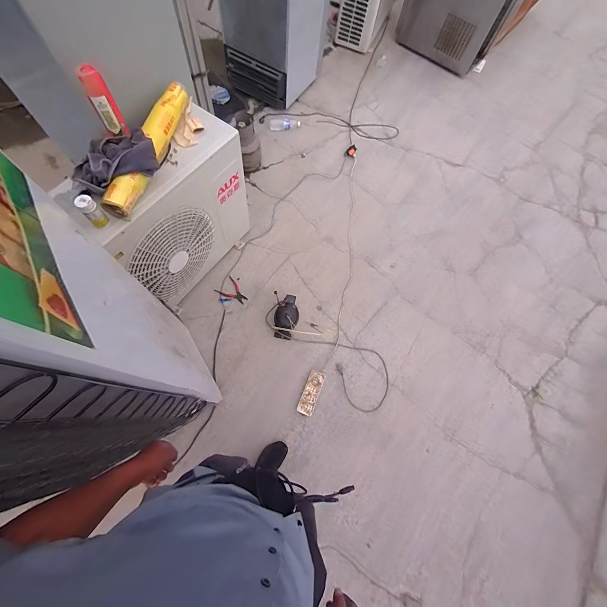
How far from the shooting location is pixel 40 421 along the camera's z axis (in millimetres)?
415

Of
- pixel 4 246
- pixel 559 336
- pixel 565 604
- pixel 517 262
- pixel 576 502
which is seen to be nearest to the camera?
pixel 4 246

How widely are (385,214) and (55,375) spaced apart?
6.431 ft

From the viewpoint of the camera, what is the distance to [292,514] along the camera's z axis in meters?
0.531

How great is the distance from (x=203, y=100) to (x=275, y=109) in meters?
0.987

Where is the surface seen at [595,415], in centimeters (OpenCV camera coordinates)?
(162.9, 62.5, 158.5)

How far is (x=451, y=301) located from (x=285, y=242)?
110.3 centimetres

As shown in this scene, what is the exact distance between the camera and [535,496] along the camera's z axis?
1413 millimetres

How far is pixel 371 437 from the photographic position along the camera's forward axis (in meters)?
1.449

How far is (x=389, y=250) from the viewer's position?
187.6 cm

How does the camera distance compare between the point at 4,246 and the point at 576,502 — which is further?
the point at 576,502

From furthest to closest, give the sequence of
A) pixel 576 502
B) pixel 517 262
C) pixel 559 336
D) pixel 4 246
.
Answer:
pixel 517 262, pixel 559 336, pixel 576 502, pixel 4 246

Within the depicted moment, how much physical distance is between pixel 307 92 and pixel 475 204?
1634 millimetres

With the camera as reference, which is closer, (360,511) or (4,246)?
(4,246)

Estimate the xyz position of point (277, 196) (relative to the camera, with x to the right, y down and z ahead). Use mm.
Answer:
(-175, -725, 1918)

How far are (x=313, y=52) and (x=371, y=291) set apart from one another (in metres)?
1.908

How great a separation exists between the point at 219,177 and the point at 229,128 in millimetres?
192

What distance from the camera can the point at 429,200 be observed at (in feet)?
6.974

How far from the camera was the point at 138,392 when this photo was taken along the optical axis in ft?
1.983

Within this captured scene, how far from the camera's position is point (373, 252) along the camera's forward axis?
1.856 meters

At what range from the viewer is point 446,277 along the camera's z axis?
1827 millimetres

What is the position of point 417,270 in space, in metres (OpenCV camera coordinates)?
(0.738, -0.210, 1.833)

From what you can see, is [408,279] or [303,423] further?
[408,279]
